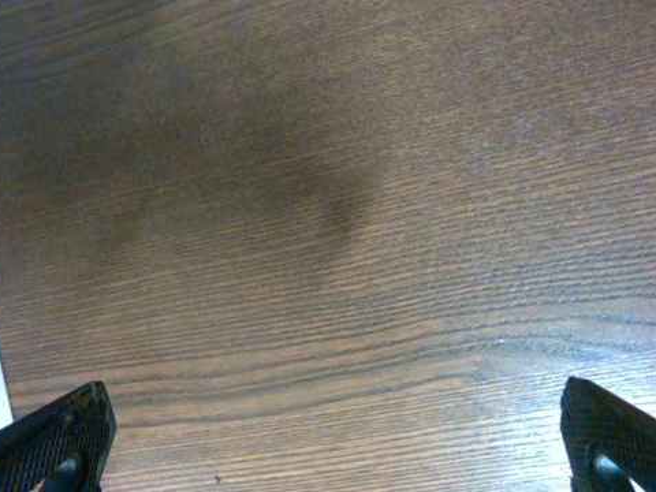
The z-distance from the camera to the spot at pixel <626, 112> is 16.8 centimeters.
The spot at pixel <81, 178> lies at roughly 19.9 centimeters from the camera.
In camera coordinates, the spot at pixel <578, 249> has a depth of 17.2 centimeters.
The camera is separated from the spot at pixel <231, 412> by 19.2 centimeters.
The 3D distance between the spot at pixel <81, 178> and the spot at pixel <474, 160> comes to 17.2 centimeters.
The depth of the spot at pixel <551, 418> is 17.4 centimeters.
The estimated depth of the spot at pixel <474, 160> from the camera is 17.6 centimeters.
